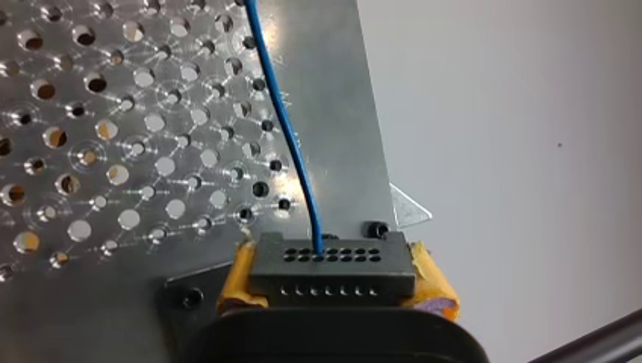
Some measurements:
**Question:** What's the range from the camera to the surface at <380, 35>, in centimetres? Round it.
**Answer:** 28 centimetres.

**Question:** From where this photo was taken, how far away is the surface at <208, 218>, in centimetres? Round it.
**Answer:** 21 centimetres.

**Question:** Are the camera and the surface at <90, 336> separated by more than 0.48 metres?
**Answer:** No.

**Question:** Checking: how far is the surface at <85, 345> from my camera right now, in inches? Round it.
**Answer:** 8 inches.

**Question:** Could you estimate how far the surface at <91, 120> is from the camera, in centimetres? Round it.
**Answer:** 20 centimetres.

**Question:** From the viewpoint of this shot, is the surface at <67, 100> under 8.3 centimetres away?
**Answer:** No.

